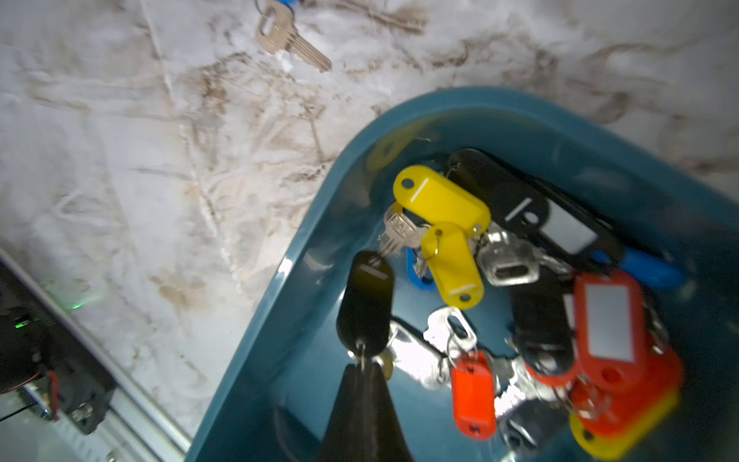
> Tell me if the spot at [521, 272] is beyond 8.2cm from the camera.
yep
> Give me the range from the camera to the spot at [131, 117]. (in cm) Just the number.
19.2
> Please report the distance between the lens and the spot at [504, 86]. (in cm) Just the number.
12.6
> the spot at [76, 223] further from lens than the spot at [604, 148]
yep
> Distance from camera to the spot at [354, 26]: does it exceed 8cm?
yep
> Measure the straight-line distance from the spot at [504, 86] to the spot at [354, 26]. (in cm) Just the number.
8.4
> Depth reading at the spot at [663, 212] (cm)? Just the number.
7.6
